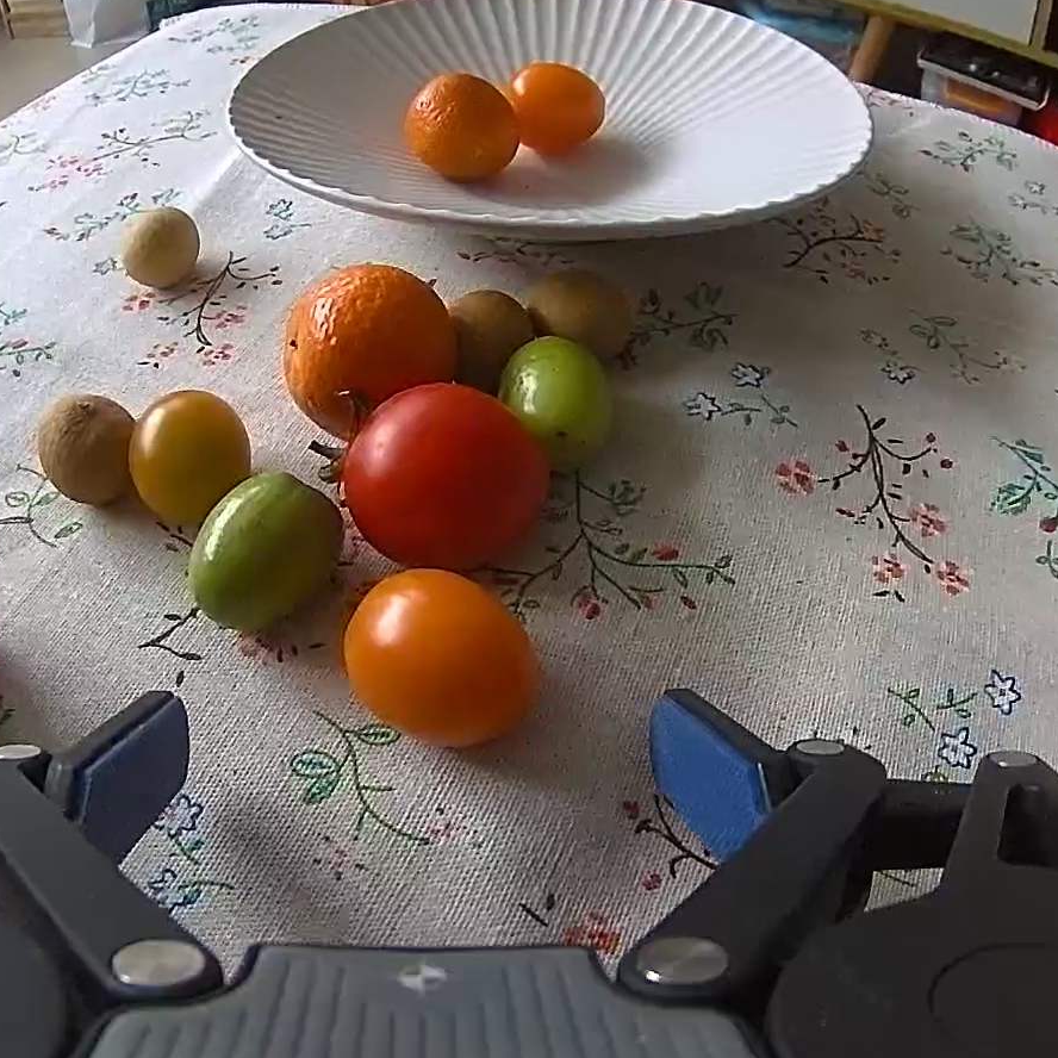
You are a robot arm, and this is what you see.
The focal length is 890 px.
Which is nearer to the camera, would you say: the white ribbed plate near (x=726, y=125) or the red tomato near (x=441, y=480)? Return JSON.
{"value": "red tomato"}
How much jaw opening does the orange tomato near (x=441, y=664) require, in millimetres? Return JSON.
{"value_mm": 34}
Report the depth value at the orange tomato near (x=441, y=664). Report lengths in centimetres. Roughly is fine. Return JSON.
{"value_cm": 15}
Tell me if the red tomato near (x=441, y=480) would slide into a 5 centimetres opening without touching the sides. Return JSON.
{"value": true}
